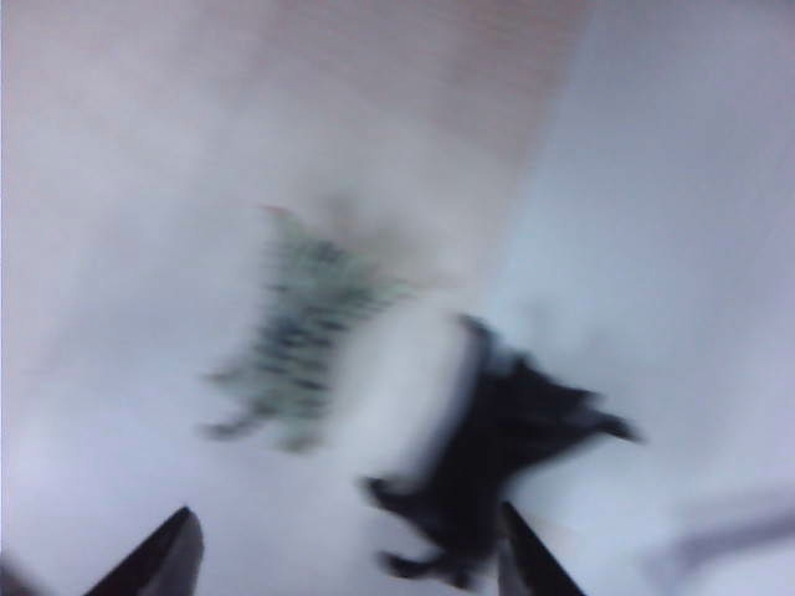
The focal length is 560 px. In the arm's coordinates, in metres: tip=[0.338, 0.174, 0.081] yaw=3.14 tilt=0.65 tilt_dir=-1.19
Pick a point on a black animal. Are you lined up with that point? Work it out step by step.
Black animal: at (497, 453)
Where the gripper would land, going straight down: (422, 454)
Error right in the image ≈ 0.019 m
Error up in the image ≈ 0.002 m
Image right, in the arm's axes = (cos(yaw), sin(yaw)) = (cos(3.14), sin(3.14)) = (-1.000, 0.002)
Image up, in the arm's axes = (-sin(yaw), cos(yaw)) = (-0.002, -1.000)
Move = error right · image right + error up · image up = 0.019 · (-1.000, 0.002) + 0.002 · (-0.002, -1.000) = (-0.019, -0.002) m
Goal = tip + move = (0.338, 0.174) + (-0.019, -0.002) = (0.319, 0.172) m
Length of the move = √((-0.019)² + (-0.002)²) = 0.019 m
Lined up (within 0.02 m)? 0.019 < 0.02, so yes
